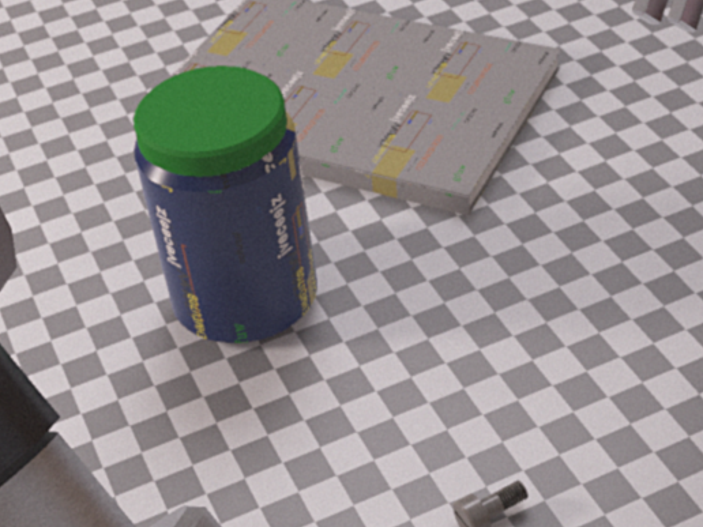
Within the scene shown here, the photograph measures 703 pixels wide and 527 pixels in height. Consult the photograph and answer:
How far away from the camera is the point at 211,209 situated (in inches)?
25.19

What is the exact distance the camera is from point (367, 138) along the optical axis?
31.80 inches

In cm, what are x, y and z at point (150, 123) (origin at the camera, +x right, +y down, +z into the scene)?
(-9.6, -6.7, 64.3)

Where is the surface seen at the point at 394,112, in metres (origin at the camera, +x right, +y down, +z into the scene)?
(0.026, -0.093, 0.824)

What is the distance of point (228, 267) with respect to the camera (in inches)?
26.20

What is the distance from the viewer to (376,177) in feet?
2.57

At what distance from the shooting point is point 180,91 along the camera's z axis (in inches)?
25.98

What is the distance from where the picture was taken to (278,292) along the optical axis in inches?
27.07

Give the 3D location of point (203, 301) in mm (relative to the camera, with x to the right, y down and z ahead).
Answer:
(-76, 19, 685)

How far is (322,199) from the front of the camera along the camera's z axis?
792 mm

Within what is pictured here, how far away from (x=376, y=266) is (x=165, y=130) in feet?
0.53

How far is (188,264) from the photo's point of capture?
0.67 m

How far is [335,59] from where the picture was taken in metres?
0.87
